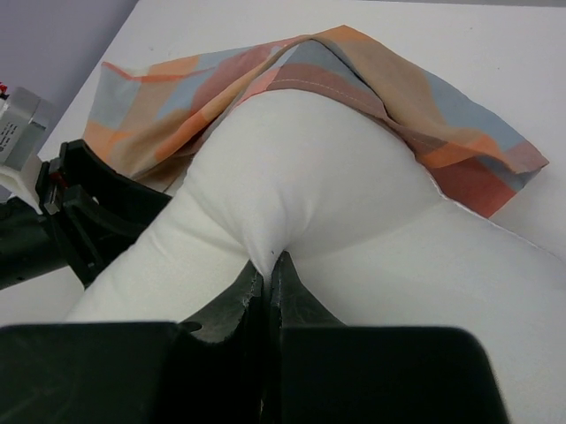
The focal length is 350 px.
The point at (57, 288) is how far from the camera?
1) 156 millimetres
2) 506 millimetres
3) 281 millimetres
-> 2
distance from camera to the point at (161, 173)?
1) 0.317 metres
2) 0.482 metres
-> 2
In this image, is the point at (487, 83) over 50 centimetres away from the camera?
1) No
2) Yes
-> 1
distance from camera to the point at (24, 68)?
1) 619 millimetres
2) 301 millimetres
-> 1
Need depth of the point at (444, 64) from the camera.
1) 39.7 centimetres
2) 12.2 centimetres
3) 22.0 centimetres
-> 1
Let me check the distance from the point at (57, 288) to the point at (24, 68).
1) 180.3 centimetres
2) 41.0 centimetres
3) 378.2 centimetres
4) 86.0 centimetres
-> 2
